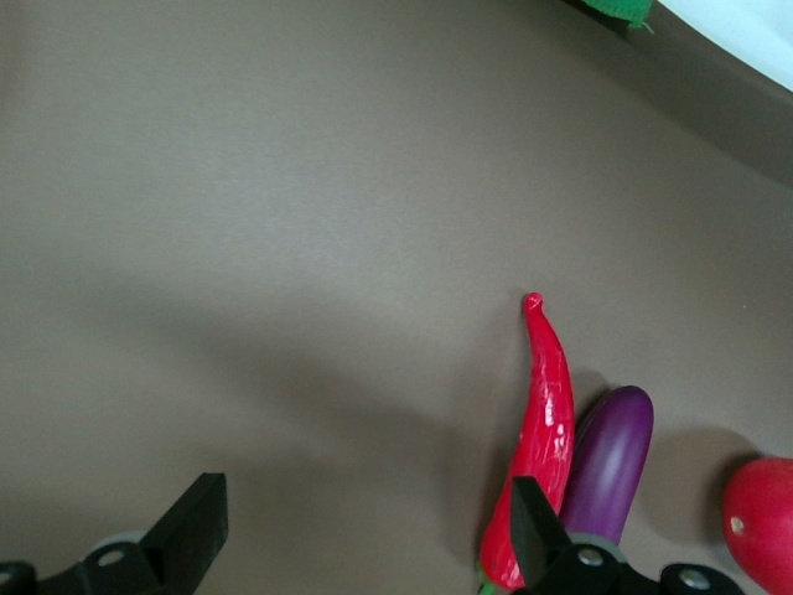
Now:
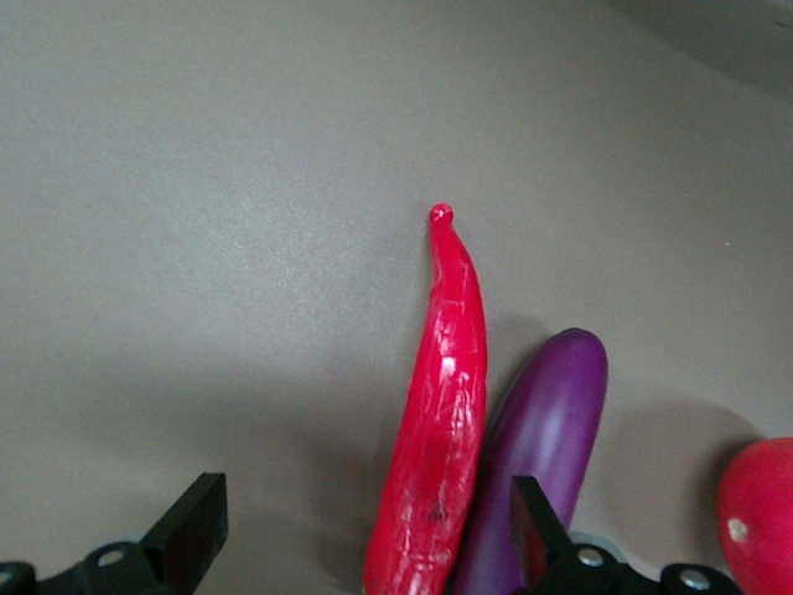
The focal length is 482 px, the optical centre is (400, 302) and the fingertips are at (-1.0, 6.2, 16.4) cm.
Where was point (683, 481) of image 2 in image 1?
[699, 485]
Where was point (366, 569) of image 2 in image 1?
[484, 554]
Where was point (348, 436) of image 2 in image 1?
[467, 463]
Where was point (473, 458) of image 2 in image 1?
[564, 486]
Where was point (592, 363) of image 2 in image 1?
[643, 413]
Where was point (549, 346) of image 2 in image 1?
[612, 399]
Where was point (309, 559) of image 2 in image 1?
[437, 544]
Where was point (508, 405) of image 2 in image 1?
[582, 444]
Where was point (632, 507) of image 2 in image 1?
[661, 505]
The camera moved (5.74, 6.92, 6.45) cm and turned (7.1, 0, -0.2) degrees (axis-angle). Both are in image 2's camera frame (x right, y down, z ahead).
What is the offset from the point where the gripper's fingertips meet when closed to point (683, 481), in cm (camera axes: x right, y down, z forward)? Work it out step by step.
Same point in image 1: (699, 485)
Lens distortion: small
With the camera's turn undone = (699, 485) rotated by (-7.1, 0, 0.2) degrees = (716, 558)
Parallax in y = 558 - 481 = 77 px
Pixels from centre = 558 - 302 = 256 px
Depth = (focal length * move down - pixels from centre * move ahead) / parallax = (482 * 6.92 - 256 * 6.45) / 77 = (3335.44 - 1651.2) / 77 = 1684.24 / 77 = 21.9 cm
Right of the camera ~ 13.0 cm
Down from the camera ~ 8.2 cm
Offset = (right, down, depth) - fingertips = (13.0, 8.2, 21.9) - (-1.0, 6.2, 16.4) = (14.0, 2.0, 5.5) cm
Between the fingers? no
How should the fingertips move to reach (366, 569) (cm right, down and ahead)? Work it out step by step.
Same point in image 1: (484, 554)
Lens distortion: small
With the camera's turn undone = (484, 554) rotated by (-7.1, 0, 0.2) degrees = (489, 636)
Parallax in x = 489 - 366 = 123 px
Pixels from centre = 489 - 400 = 89 px
Depth = (focal length * move right - pixels from centre * move ahead) / parallax = (482 * 5.74 - 89 * 6.45) / 123 = (2766.68 - 574.05) / 123 = 2192.63 / 123 = 17.8 cm
Right of the camera = (x - centre x) * depth / focal length = (366 - 400) * 17.8 / 482 = -1.3 cm
Down from the camera = (y - centre y) * depth / focal length = (569 - 302) * 17.8 / 482 = 9.9 cm
Offset = (right, down, depth) - fingertips = (-1.3, 9.9, 17.8) - (-1.0, 6.2, 16.4) = (-0.3, 3.7, 1.4) cm
Between the fingers? no
